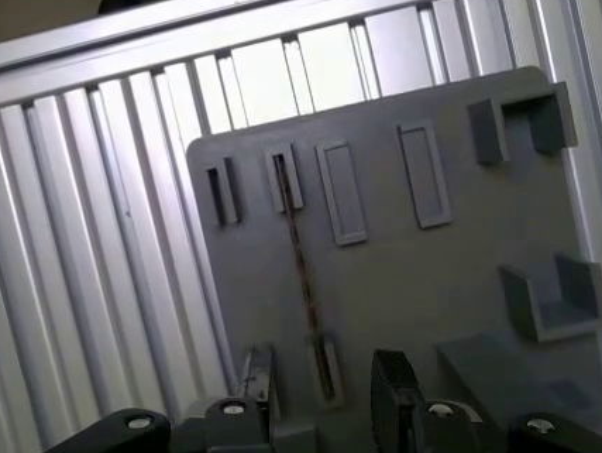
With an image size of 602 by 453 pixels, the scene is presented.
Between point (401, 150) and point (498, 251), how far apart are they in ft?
0.261

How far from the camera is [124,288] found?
1.073ft

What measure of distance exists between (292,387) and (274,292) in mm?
56

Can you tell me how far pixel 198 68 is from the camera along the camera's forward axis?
31.5 centimetres

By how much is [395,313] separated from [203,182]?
131 millimetres

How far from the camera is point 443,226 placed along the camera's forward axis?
316 mm

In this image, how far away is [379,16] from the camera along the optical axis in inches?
12.30

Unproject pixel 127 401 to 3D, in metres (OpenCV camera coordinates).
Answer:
(-0.104, 0.104, 0.332)

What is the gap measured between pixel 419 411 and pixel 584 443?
0.097 feet

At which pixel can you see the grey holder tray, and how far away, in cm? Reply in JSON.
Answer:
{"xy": [450, 280], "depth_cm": 31.9}

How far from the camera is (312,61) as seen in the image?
1.032 ft

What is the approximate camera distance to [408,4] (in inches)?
12.29

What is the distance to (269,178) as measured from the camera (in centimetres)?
30.8

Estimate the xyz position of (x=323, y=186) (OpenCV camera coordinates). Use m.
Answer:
(0.012, -0.022, 0.311)

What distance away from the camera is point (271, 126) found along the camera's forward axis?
0.310 m
